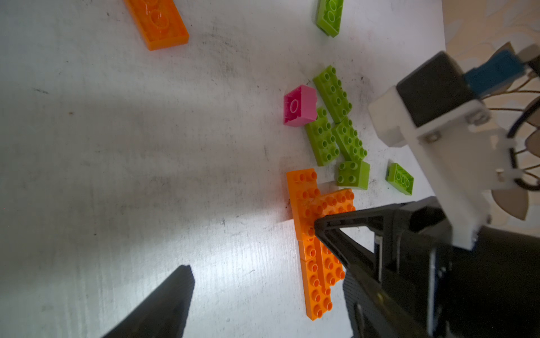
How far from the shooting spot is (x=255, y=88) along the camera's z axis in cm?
19.4

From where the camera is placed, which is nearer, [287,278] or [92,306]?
[92,306]

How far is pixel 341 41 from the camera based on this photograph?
26.9cm

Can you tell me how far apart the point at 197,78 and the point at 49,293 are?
170 mm

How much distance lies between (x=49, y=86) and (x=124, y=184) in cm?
7.1

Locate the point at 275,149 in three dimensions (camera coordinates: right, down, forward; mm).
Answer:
(8, -19, 204)

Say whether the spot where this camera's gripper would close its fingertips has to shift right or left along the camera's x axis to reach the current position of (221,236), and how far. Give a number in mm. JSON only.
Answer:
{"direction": "left", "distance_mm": 43}

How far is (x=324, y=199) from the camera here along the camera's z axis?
21.4 centimetres

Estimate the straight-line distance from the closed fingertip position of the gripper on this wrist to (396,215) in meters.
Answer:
0.086

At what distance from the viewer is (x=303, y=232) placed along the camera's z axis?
20.1cm

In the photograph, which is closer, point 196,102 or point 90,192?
point 90,192

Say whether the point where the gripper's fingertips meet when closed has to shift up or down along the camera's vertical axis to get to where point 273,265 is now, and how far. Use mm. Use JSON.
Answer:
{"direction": "down", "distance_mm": 44}

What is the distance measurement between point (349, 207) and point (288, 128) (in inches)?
4.62

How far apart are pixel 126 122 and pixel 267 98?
12.7 cm

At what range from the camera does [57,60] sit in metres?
0.121

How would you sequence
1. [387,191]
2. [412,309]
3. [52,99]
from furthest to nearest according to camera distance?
[387,191] → [52,99] → [412,309]

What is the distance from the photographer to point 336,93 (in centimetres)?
24.5

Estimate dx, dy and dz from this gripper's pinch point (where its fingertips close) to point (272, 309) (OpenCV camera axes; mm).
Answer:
(4, 85, 98)

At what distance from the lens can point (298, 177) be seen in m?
0.199

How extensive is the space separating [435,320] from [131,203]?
0.193m

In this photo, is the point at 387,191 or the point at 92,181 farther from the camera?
the point at 387,191

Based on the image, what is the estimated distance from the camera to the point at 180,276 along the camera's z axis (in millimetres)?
84

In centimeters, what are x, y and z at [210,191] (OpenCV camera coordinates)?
(-5.1, 1.9, 16.7)

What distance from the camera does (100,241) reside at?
0.421 ft

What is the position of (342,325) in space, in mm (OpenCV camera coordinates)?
(96, 191, 245)

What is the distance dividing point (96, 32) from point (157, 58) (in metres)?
0.038

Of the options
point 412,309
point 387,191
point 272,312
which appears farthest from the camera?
point 387,191
